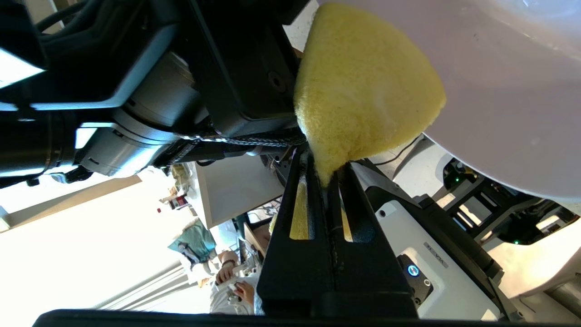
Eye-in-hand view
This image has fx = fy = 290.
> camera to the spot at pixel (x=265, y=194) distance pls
Depth: 2.156 m.
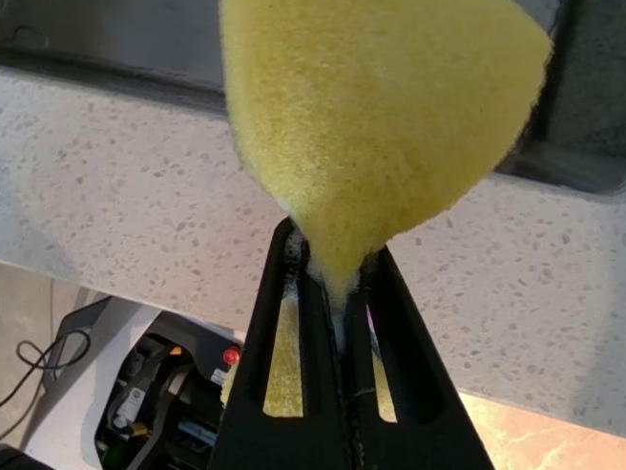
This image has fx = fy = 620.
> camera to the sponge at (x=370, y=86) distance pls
Depth: 0.115 m.
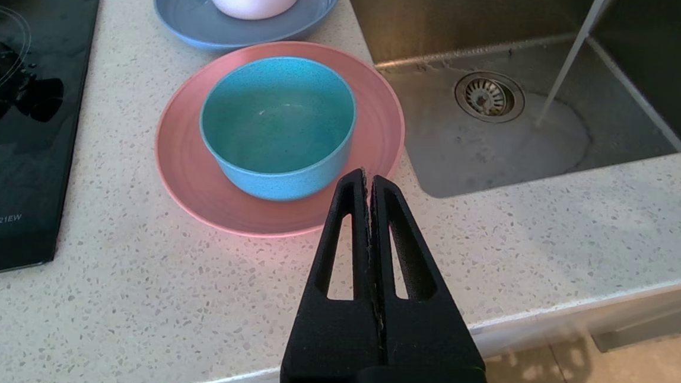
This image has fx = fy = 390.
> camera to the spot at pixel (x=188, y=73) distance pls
Depth: 0.362 m.
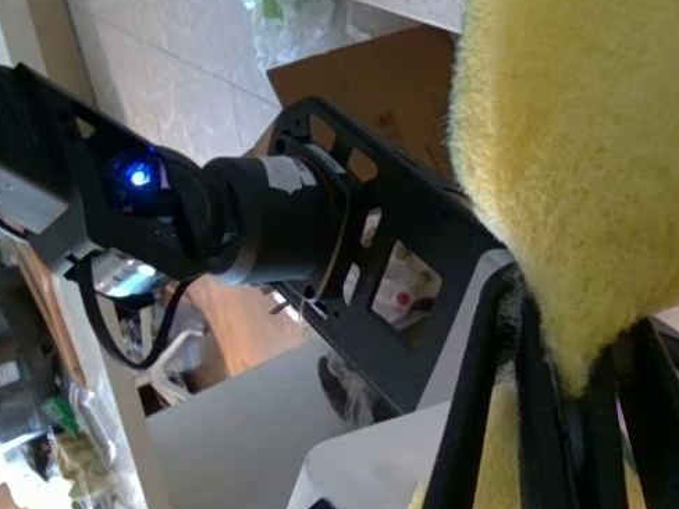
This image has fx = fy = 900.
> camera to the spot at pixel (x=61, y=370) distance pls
Depth: 1.651 m.
